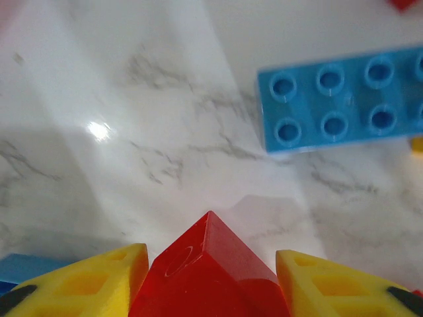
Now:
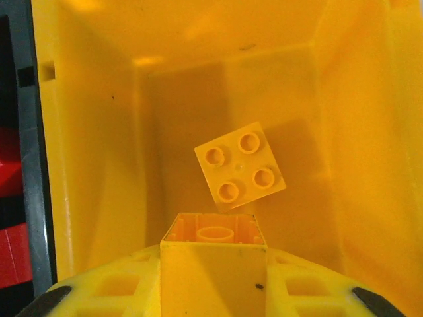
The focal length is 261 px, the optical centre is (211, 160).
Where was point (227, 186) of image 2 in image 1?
moved
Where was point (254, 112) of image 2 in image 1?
out of view
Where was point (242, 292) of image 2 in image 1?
moved
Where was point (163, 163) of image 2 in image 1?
out of view
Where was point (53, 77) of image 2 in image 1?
out of view
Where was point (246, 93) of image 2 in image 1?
out of view
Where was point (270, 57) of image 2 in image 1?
out of view
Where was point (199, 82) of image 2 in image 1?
out of view
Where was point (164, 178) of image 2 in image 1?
out of view
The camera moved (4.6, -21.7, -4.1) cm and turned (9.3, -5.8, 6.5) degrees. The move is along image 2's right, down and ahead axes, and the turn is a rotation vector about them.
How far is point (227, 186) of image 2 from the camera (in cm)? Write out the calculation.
Same point in image 1: it moved, so can't triangulate
Depth by eye ≈ 11.4 cm
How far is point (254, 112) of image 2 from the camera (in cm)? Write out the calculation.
Same point in image 1: out of view, so can't triangulate
Depth by eye ≈ 15.1 cm
